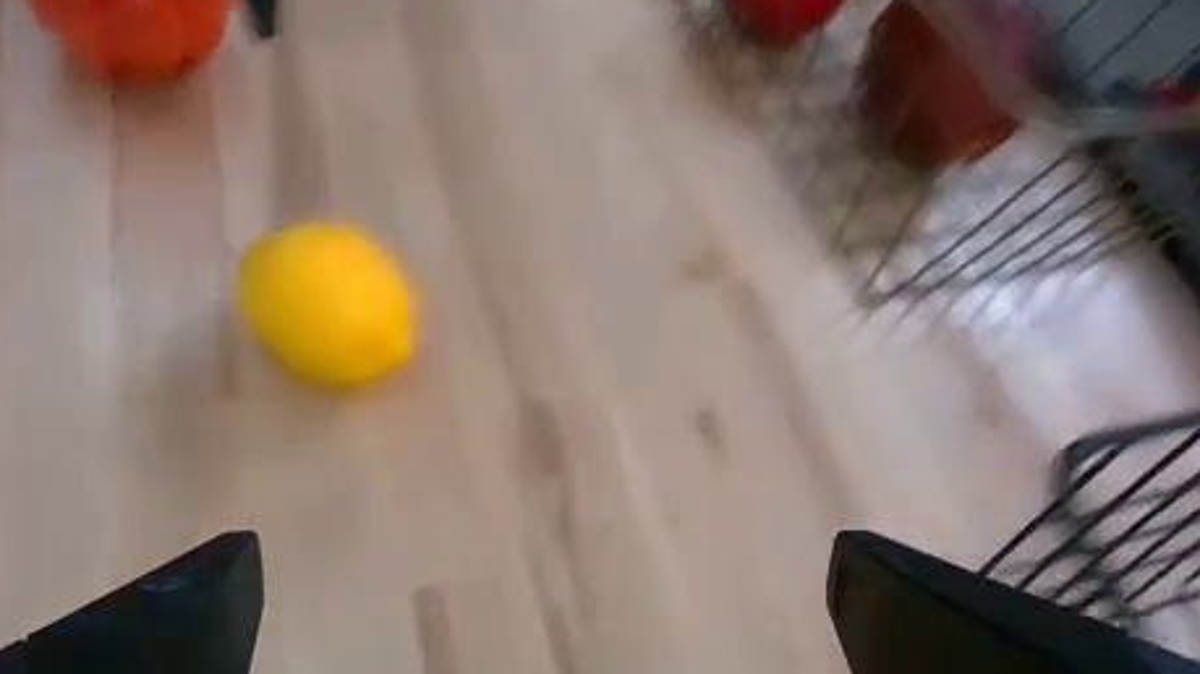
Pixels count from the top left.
Question: In the picture, is moving to the yellow lemon from the centre a move away from or towards the right edge?
Answer: away from

Question: For the shortest reach from an image edge to the yellow lemon, should the arm enter from the right or left edge?
Answer: left

